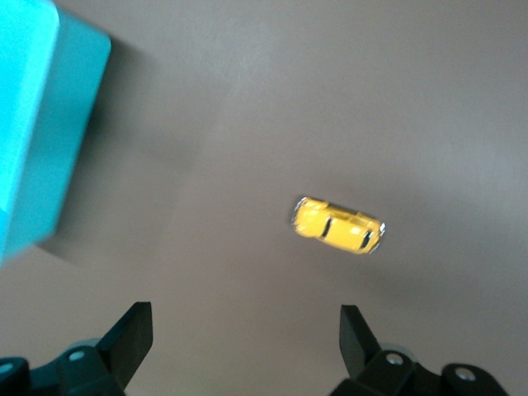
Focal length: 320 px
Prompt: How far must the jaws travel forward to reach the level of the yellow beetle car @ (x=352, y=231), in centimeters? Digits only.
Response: 23.2

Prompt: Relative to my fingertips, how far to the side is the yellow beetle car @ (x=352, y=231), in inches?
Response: 4.6 right

